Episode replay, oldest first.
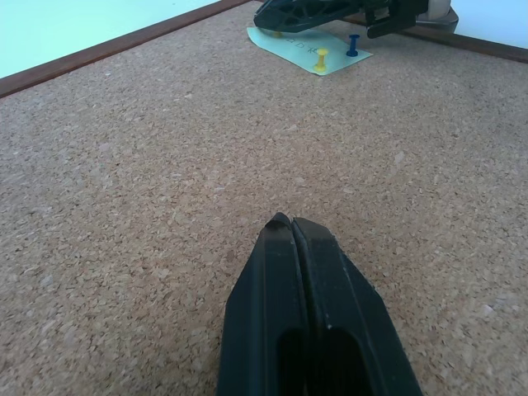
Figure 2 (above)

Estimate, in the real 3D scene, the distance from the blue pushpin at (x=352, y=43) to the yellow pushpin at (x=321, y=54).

2.6 cm

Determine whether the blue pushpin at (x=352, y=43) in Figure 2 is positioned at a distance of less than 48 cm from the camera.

Yes

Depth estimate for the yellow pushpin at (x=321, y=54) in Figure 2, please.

19.7 cm

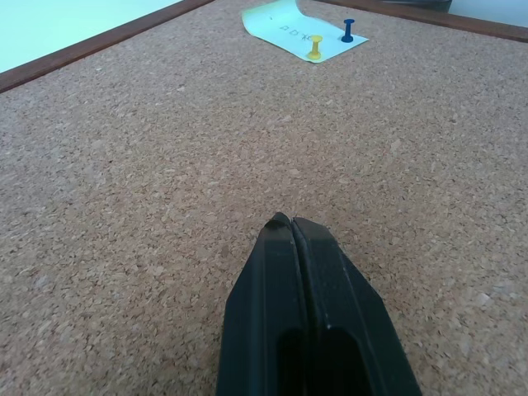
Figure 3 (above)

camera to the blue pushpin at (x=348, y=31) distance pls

20.3 cm

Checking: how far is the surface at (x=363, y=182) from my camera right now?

12.4 cm

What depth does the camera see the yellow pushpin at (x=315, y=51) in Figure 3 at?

19.1 cm

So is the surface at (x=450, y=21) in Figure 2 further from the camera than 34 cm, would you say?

No

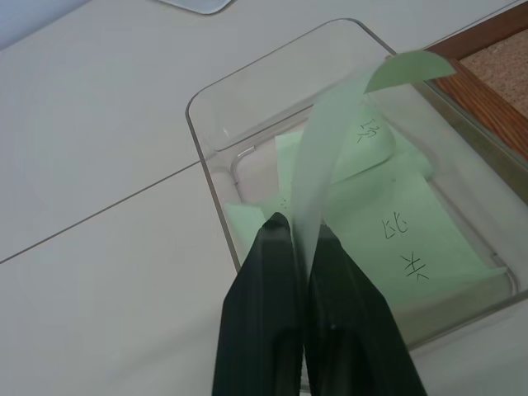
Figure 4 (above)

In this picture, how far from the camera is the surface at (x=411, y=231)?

14.8 cm

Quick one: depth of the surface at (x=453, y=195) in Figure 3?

11.8 cm

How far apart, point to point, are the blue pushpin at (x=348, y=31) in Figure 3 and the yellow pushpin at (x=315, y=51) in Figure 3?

3.2 cm

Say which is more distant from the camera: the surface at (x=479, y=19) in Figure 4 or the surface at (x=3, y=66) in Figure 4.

The surface at (x=3, y=66) in Figure 4

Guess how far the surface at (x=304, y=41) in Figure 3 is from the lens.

20.4 cm

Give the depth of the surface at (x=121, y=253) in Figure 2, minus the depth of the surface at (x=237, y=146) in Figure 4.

-12.3 cm

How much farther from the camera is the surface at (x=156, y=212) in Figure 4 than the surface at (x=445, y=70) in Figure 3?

3.6 cm

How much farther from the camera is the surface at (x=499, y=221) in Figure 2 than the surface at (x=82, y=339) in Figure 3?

2.9 cm

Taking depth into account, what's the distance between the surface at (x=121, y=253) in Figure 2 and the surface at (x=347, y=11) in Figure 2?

19.8 cm

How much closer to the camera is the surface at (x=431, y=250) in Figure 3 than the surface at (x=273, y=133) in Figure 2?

4.7 cm

